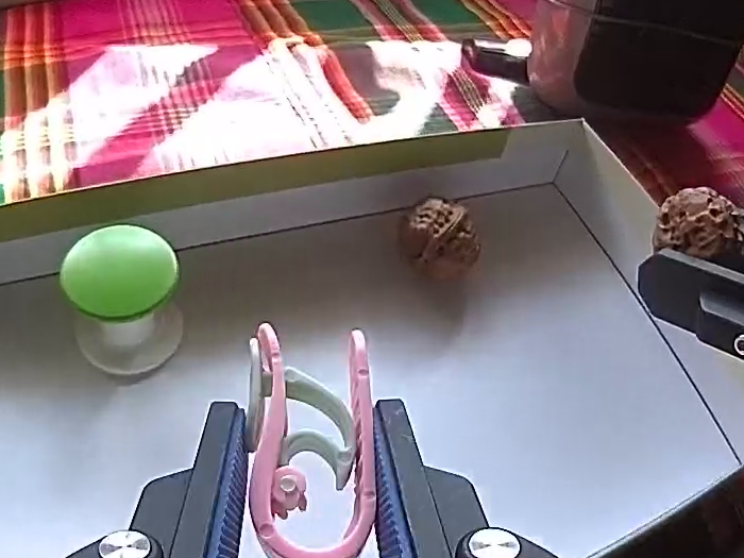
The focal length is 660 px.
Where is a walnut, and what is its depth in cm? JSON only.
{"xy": [441, 237], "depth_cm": 20.7}
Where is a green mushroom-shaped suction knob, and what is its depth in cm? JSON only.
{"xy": [120, 293], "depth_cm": 17.0}
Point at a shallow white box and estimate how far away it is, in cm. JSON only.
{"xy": [529, 373], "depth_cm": 20.4}
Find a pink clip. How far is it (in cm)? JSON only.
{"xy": [272, 454], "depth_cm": 10.7}
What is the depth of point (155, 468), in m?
0.171
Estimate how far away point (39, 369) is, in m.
0.185
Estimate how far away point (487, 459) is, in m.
0.183
